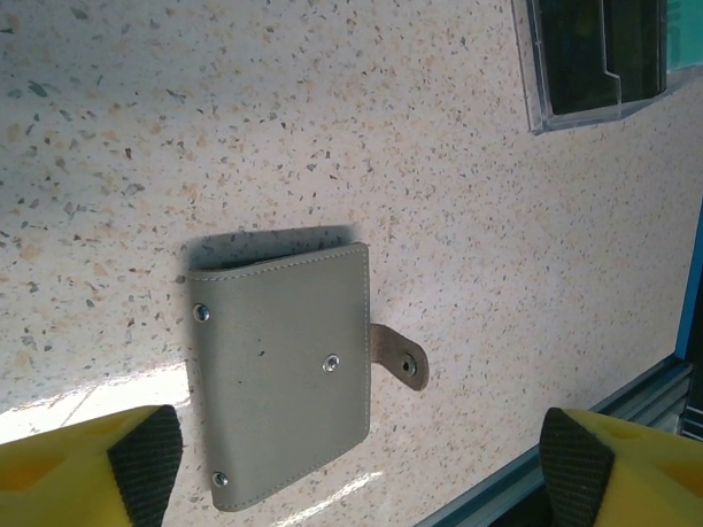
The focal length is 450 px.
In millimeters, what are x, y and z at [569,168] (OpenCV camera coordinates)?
(152, -67, 311)

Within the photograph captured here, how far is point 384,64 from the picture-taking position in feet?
0.670

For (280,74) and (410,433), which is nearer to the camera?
(280,74)

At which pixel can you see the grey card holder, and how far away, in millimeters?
(286,371), 187 millimeters

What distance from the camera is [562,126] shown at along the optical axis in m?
0.268

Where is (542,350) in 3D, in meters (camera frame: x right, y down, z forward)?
(0.146, 0.067, 0.339)

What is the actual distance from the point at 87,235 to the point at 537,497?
15.21 inches

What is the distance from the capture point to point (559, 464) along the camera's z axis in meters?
0.084

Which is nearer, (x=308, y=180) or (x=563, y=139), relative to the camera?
(x=308, y=180)

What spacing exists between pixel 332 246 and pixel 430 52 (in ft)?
0.351

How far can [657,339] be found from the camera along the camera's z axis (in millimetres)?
480

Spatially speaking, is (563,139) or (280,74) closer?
(280,74)

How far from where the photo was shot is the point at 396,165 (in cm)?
22.0

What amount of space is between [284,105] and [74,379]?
0.128 meters

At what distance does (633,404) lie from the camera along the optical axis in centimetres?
47.4

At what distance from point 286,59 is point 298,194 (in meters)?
0.054

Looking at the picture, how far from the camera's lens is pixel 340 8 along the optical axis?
18.6 cm

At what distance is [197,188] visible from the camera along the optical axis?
0.166 meters
